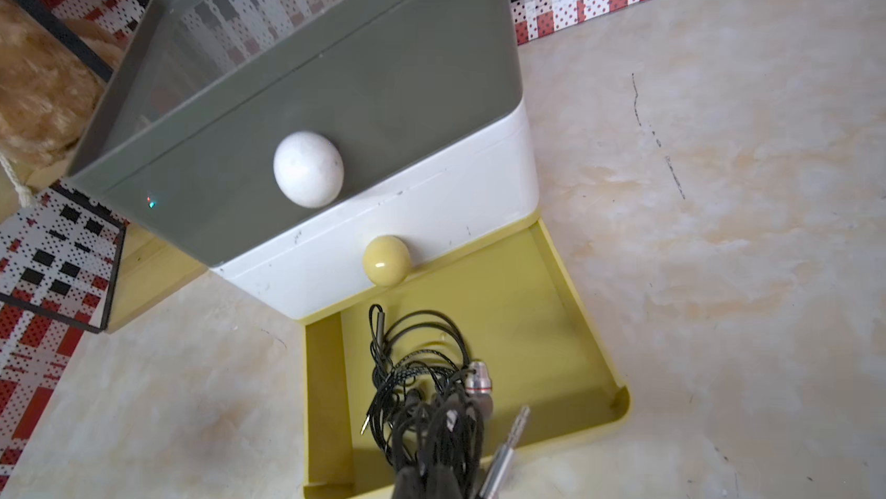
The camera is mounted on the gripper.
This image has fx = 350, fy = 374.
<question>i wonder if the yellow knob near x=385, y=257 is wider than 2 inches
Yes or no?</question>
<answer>no</answer>
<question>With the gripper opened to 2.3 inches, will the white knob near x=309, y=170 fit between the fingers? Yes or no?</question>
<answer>yes</answer>
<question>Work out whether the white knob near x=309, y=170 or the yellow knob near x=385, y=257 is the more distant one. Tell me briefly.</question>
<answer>The yellow knob, by depth.</answer>
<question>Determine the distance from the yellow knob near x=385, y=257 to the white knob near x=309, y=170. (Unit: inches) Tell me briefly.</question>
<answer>Close to 2.7 inches.</answer>
